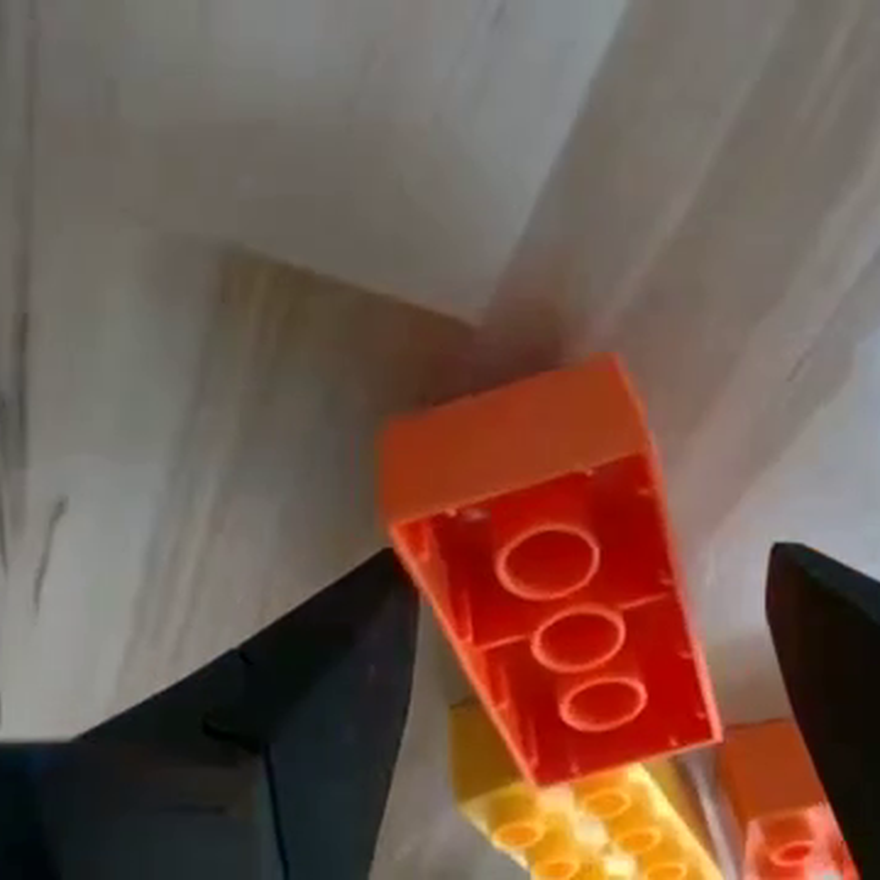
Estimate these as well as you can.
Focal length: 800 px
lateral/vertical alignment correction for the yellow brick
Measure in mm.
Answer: 2 millimetres to the left; 58 millimetres down
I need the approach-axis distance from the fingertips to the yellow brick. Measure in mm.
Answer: 14 millimetres
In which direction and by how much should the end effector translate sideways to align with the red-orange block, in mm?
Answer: 8 millimetres to the left
